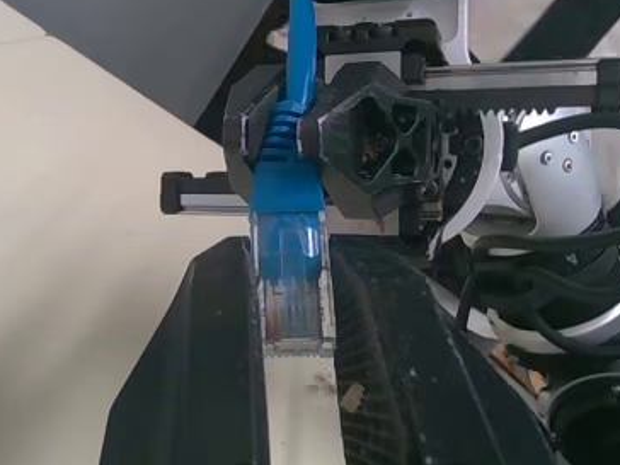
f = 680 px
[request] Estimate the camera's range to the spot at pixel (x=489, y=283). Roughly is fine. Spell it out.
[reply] three hundred seventeen millimetres
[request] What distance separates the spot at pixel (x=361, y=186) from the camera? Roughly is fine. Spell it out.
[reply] one hundred twenty-six millimetres
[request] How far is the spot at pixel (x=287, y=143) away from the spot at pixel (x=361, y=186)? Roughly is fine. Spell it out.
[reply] nineteen millimetres
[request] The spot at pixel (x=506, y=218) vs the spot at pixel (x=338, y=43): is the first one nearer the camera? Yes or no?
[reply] no
